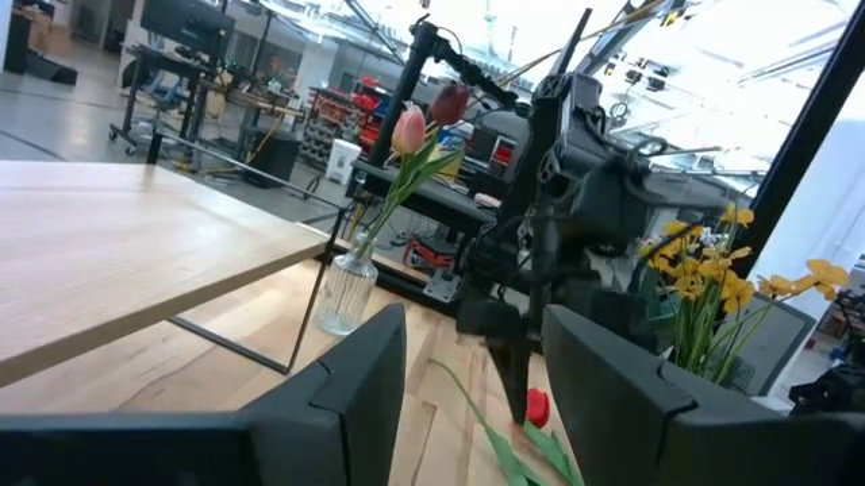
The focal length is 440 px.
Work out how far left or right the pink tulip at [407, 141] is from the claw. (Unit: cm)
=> 4.6 centimetres left
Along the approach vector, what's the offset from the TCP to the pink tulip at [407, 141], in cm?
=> approx. 43.2 centimetres
